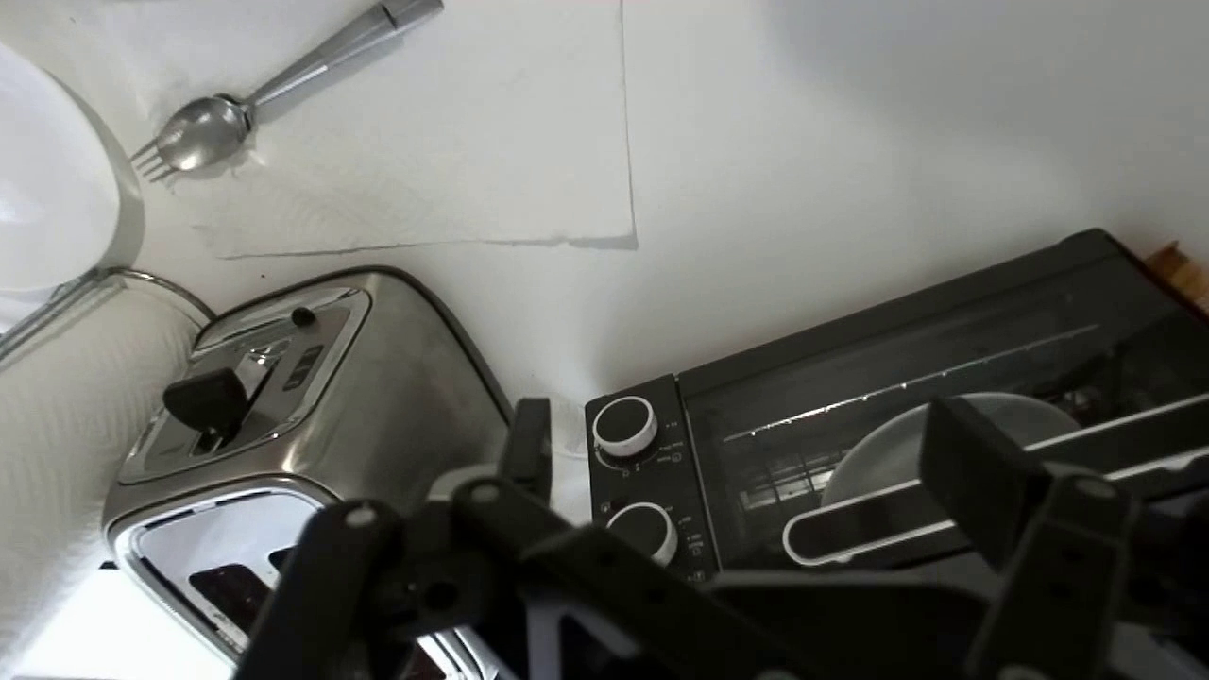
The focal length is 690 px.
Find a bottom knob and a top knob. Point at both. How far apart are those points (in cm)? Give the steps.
Bottom knob: at (644, 529), depth ≈ 38.6 cm
Top knob: at (625, 425), depth ≈ 44.9 cm
Offset across the image ≈ 5.1 cm
Depth offset = 44.9 - 38.6 = 6.3 cm
Distance = sqrt(offset across the image^2 + depth offset^2) = sqrt(5.1^2 + 6.3^2) = 8.1 cm
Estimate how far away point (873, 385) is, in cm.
42.9
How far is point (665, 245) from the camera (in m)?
0.47
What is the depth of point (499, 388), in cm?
51.4
